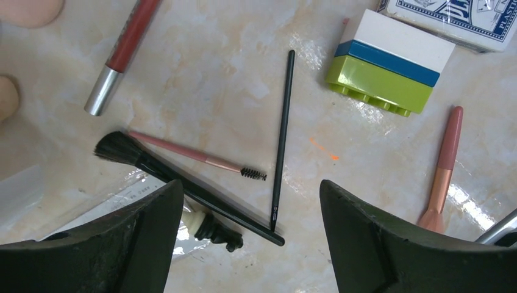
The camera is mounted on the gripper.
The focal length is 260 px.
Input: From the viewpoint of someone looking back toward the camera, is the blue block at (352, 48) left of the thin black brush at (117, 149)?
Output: yes
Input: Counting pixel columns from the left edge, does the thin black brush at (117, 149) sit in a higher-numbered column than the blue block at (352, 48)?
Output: no
